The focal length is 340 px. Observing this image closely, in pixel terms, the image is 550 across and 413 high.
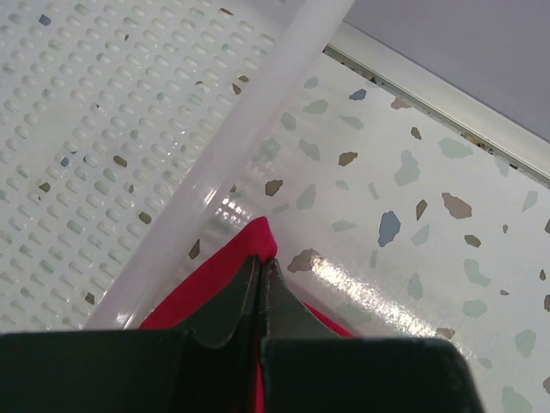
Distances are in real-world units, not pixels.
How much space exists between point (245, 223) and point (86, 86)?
0.133 m

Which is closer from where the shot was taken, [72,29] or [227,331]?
[227,331]

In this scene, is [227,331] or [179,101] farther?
[179,101]

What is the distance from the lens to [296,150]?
20.7 cm

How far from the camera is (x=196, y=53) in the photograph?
0.210m

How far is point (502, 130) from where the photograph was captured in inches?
8.15

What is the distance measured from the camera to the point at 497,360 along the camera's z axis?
195 millimetres

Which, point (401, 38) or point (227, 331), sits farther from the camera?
point (401, 38)

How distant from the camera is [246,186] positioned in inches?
8.11

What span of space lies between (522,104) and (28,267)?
32.0cm

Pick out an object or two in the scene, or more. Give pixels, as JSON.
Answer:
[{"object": "basket", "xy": [258, 112]}]

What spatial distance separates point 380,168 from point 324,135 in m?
0.040

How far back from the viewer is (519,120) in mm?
208

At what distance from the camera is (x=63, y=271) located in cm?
20.0

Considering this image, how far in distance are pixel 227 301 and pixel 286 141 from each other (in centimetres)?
13.4

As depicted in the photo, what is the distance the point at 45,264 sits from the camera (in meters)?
0.201

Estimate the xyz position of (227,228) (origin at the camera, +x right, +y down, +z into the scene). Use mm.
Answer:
(-32, 12, 204)

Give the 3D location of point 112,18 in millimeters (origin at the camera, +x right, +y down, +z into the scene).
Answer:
(-108, -122, 213)
